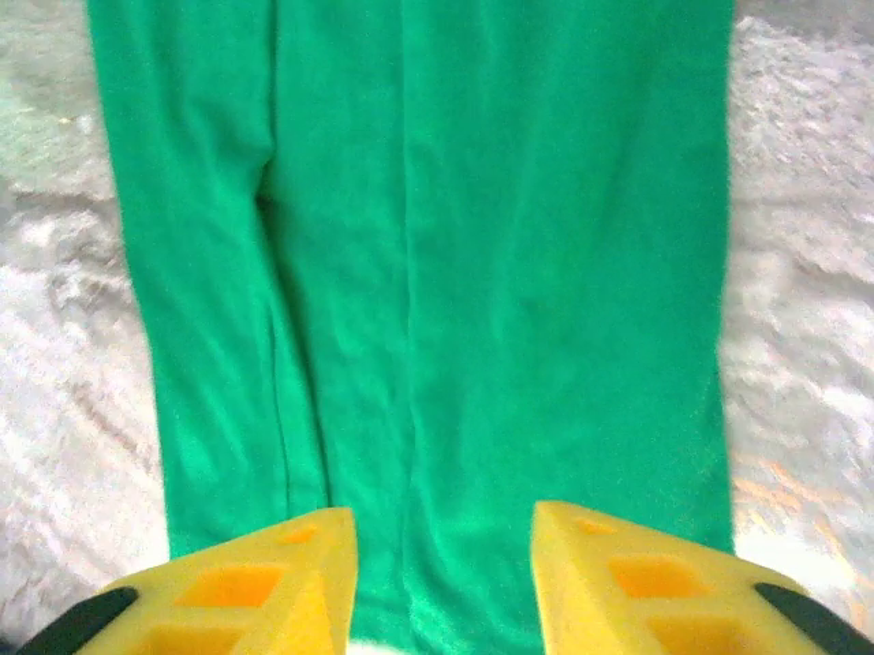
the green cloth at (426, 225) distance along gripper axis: 10.9 cm
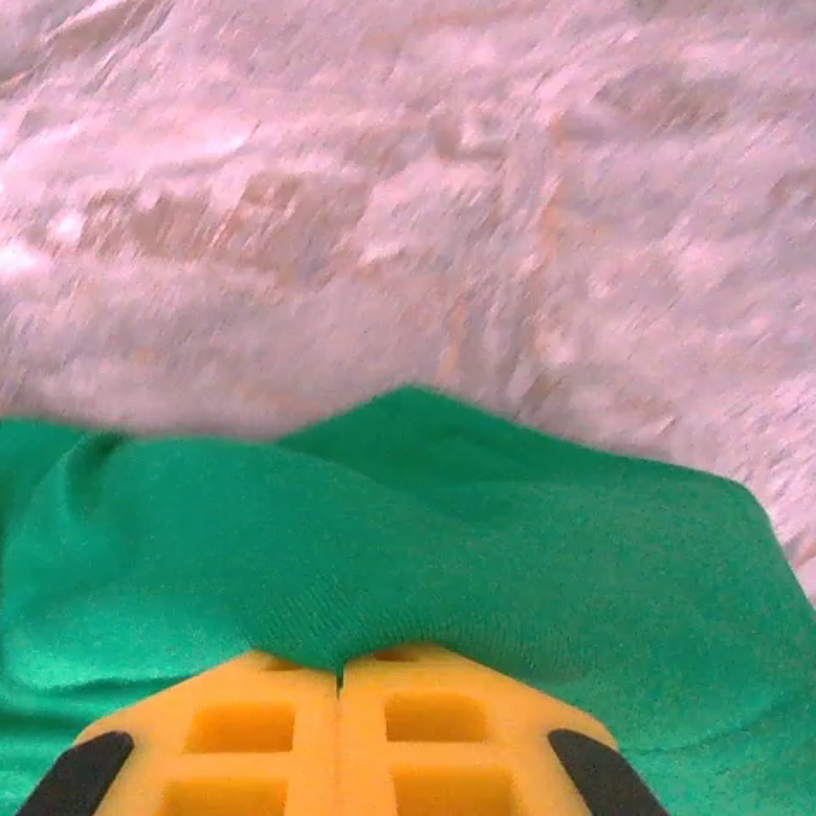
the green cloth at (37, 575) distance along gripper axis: 11.8 cm
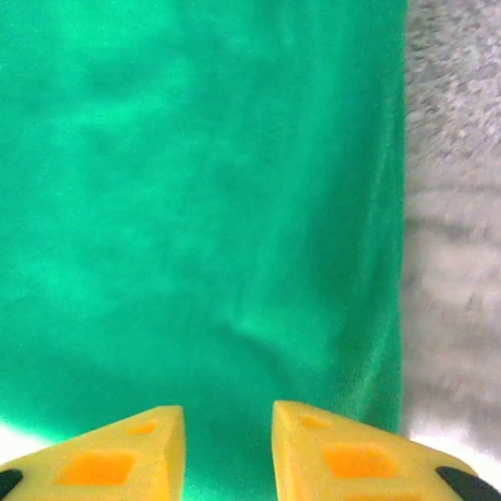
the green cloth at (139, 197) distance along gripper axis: 6.0 cm
